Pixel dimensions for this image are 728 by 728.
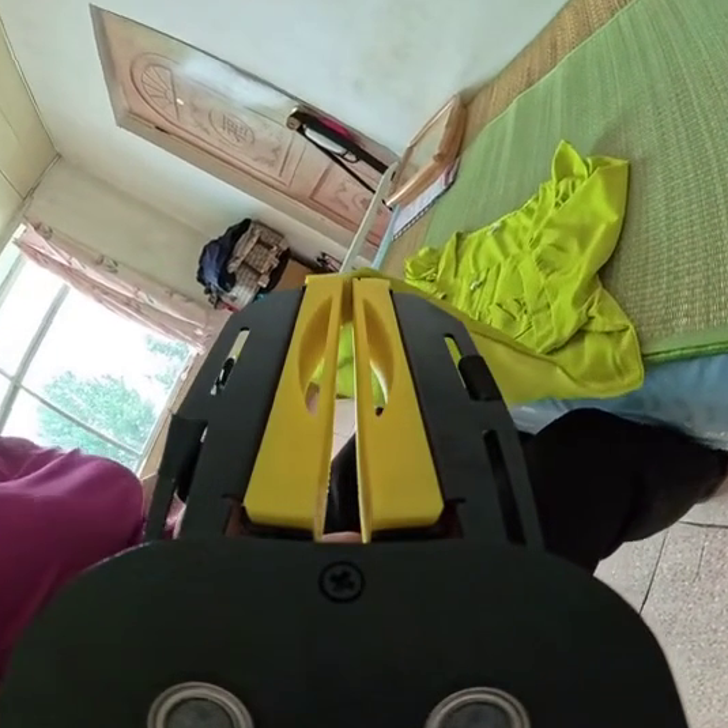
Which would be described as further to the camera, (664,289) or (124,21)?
(124,21)

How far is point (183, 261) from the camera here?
3.51m

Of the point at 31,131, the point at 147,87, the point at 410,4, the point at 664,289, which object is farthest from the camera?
the point at 31,131

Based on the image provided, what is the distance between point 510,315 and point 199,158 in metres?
2.81

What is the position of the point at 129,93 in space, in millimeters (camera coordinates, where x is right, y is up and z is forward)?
(-1696, 1860, 1935)

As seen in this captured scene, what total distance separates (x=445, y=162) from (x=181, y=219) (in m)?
3.24

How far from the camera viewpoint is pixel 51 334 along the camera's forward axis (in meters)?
3.25

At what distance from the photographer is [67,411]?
3.34 m

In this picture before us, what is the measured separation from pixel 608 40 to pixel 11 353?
16.957ft

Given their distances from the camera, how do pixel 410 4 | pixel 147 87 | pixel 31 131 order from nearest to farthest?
1. pixel 410 4
2. pixel 147 87
3. pixel 31 131

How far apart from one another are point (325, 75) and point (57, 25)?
1953mm

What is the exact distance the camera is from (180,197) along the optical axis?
3.08m

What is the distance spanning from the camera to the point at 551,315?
0.54 meters

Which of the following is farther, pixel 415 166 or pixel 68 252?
pixel 68 252

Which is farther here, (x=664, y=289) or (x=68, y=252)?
(x=68, y=252)

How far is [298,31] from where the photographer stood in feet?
3.97

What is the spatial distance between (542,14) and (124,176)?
12.370 feet

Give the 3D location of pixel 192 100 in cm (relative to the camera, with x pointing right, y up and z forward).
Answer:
(-110.0, 163.1, 186.9)

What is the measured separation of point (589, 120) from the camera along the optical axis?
62.4cm

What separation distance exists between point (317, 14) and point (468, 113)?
761 millimetres

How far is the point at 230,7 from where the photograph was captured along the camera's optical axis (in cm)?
113.0

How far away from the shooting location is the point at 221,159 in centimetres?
251.0

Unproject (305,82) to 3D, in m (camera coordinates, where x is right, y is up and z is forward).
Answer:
(-0.281, 1.353, 1.500)
